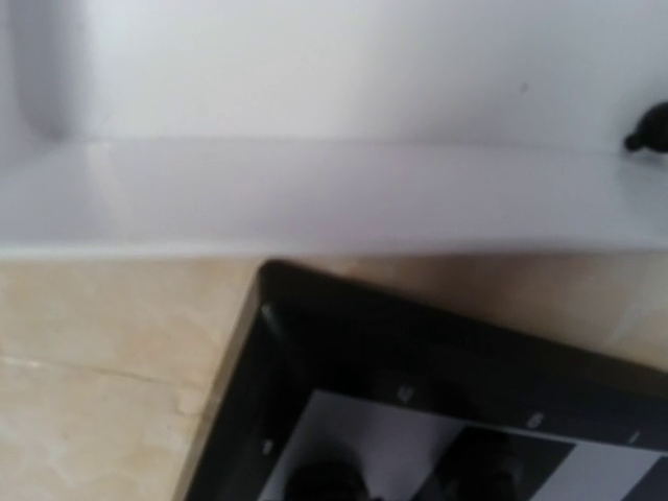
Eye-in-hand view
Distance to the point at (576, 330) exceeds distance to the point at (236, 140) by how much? ~30 mm.
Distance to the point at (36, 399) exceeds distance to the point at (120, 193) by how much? ~41 mm.
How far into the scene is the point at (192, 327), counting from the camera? ~102 mm.
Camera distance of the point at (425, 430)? ~100 mm.
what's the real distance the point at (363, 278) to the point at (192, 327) ~35 mm.
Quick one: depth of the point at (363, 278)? ~102 mm.
